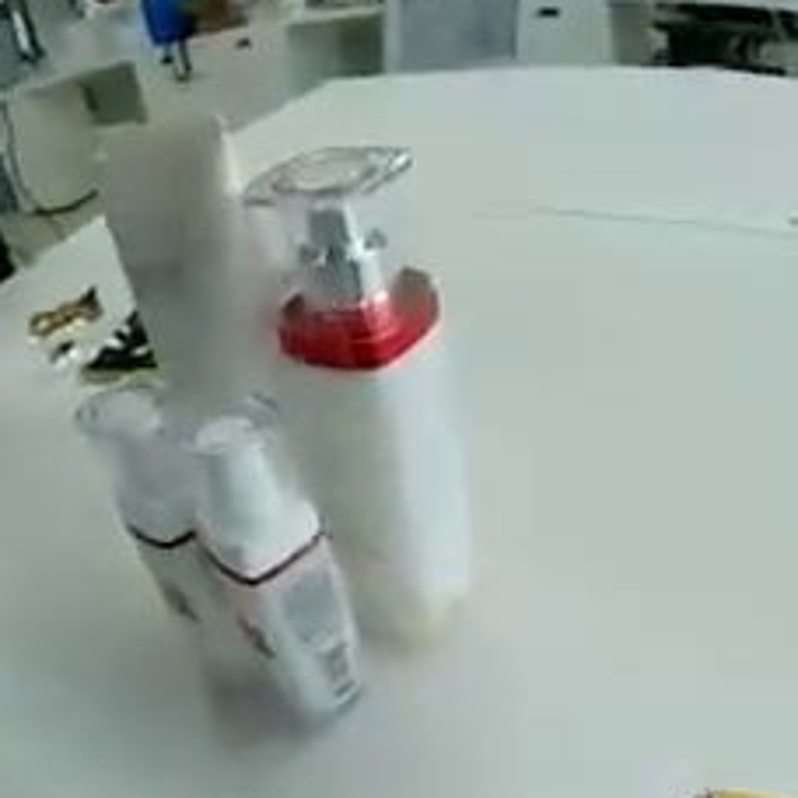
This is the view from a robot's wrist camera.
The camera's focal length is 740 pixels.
**Question:** how wide would u say the small bottle seen at column 260, row 530 is
Reply in plain English.
**Answer:** I'd put it at 30 mm.

